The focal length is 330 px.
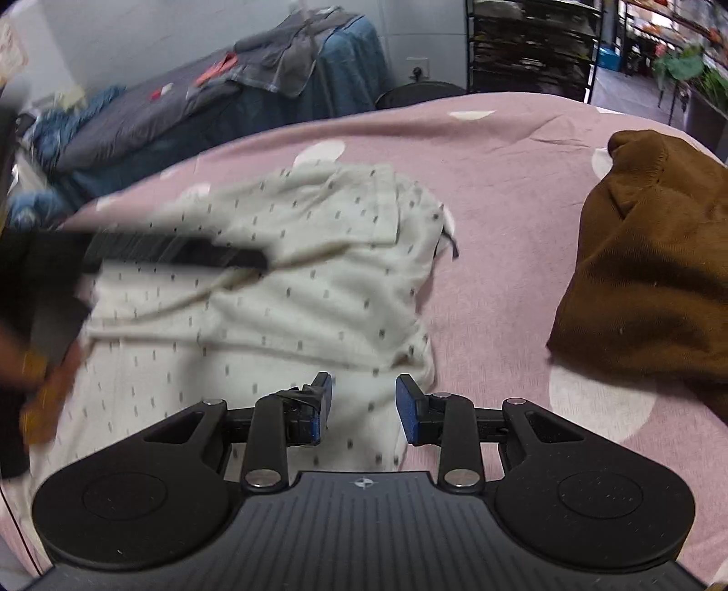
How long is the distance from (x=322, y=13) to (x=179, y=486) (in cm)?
123.7

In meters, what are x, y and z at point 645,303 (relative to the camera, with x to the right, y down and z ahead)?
(0.140, 0.005, 0.128)

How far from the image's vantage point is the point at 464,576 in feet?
0.109

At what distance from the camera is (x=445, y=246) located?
0.864 ft

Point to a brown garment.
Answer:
(645, 272)

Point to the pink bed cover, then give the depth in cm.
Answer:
[500,227], 25.5 cm

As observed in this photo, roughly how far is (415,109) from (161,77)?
1648 mm

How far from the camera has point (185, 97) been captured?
74.2 centimetres

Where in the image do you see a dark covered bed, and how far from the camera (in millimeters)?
(181, 108), 762 millimeters

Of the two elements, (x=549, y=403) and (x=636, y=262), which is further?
(x=549, y=403)

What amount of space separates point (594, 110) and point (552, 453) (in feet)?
1.409

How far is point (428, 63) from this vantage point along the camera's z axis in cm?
112.4

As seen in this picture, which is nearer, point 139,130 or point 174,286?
point 174,286

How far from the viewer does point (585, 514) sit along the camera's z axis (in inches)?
1.54

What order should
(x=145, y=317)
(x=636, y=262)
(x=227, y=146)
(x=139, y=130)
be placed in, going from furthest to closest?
(x=139, y=130)
(x=227, y=146)
(x=145, y=317)
(x=636, y=262)

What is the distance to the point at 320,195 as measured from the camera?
32.9 centimetres

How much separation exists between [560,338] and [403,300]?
0.349ft

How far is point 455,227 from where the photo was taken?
271 mm

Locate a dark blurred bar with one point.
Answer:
(181, 252)

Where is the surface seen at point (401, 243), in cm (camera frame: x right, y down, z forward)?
(2.9, -4.0, 26.7)

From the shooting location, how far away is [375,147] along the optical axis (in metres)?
0.371
